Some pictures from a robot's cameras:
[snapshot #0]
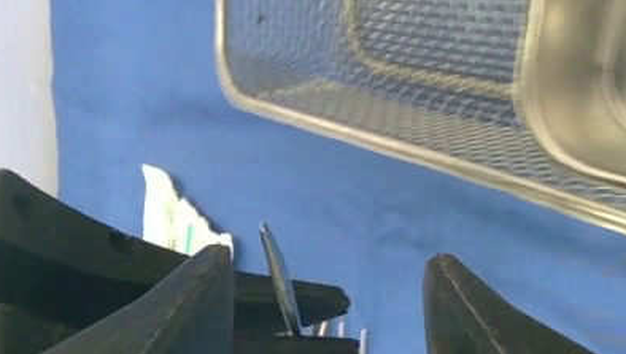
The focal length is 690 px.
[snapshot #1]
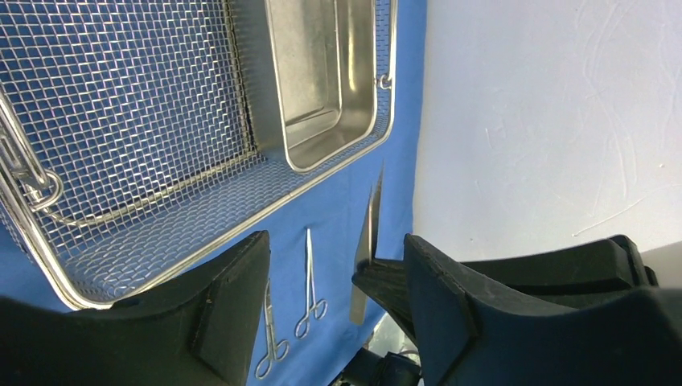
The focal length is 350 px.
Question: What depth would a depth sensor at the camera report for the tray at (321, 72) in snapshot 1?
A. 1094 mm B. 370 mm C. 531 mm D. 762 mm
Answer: B.

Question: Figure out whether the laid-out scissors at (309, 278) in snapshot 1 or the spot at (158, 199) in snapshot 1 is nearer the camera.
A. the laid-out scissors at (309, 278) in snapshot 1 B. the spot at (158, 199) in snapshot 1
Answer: B.

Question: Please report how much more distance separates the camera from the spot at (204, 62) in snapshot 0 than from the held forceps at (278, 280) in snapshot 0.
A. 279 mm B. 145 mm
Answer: A.

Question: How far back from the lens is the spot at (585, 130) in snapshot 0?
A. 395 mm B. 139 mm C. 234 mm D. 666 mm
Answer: C.

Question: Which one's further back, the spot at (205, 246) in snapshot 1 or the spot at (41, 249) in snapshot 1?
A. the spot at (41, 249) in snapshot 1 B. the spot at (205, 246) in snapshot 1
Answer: B.

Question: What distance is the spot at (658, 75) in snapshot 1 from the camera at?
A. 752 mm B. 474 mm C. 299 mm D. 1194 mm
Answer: B.

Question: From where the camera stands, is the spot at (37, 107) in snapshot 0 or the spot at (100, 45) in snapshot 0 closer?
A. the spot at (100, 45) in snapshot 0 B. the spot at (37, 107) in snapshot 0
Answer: A.

